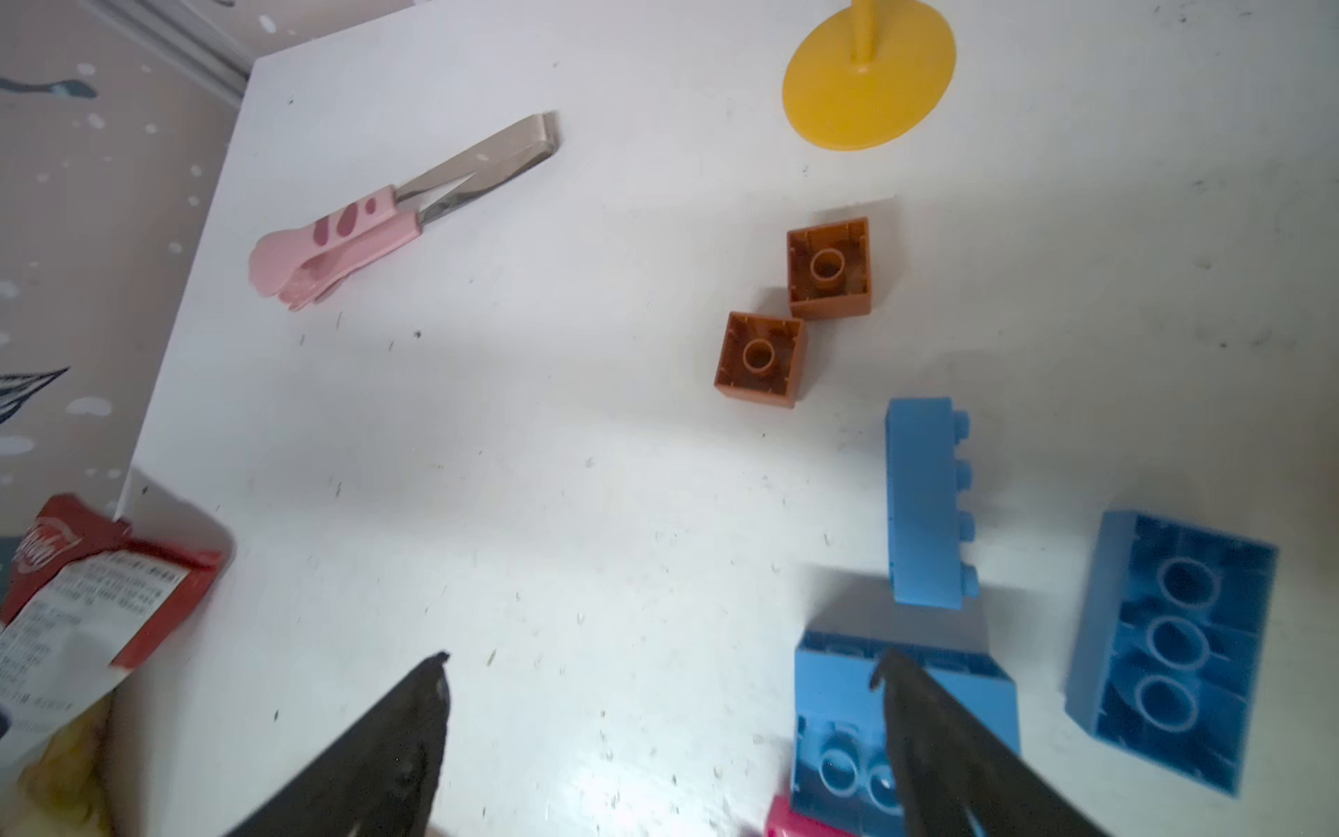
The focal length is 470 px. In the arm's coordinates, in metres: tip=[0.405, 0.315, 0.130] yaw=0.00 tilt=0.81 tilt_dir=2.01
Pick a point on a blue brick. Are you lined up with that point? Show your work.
Blue brick: at (841, 696)
Going straight down, the gripper lands at: (775, 605)
Gap right in the picture ≈ 0.026 m
Gap up in the picture ≈ -0.021 m
Picture right, in the arm's axes = (cos(yaw), sin(yaw)) = (cos(0.00), sin(0.00)) = (1.000, 0.000)
Picture up, in the arm's axes = (-sin(yaw), cos(yaw)) = (0.000, 1.000)
Move = gap right × picture right + gap up × picture up = 0.026 × (1.000, 0.000) + (-0.021) × (0.000, 1.000) = (0.026, -0.021) m
Target = tip + move = (0.405, 0.315) + (0.026, -0.021) = (0.431, 0.294) m
Length of the move = √(0.026² + (-0.021)²) = 0.033 m
Lined up (within 0.02 m)? 0.033 ≥ 0.02, so no
